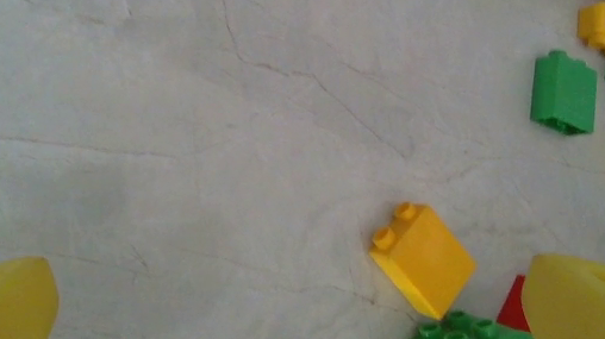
- With x increasing toward the image's left edge, which of the yellow lego at (417, 251) or the green lego at (566, 82) has the larger x?
= the yellow lego
- Where should a robot be, right or left of the green lego at (566, 82), to push it away from the side edge of the picture it's nearest?
= right
